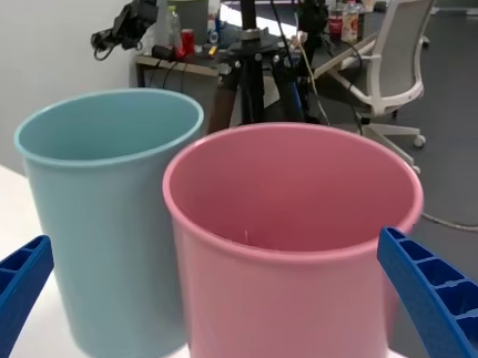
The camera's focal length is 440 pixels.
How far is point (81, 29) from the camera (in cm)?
170.3
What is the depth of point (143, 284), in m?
0.371
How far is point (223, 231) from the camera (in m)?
0.371
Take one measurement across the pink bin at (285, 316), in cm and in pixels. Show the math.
Actual size ≈ 12.9 cm
Opposite edges: (183, 297), (392, 297)
Size in pixels = 392 - 183 = 209 px
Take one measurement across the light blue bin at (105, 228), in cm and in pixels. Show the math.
Actual size ≈ 26.1 cm
Opposite edges: (90, 356), (112, 91)
Size in pixels = √((112 - 90)² + (356 - 91)²) = 266 px
